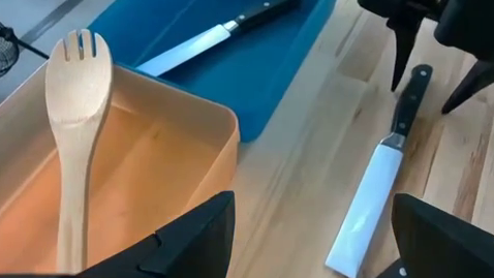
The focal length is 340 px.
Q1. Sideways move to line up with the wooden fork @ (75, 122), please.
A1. Just about 7.0 inches to the left.

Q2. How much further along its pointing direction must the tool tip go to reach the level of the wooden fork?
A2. Roughly 6.4 inches ahead of the tips.

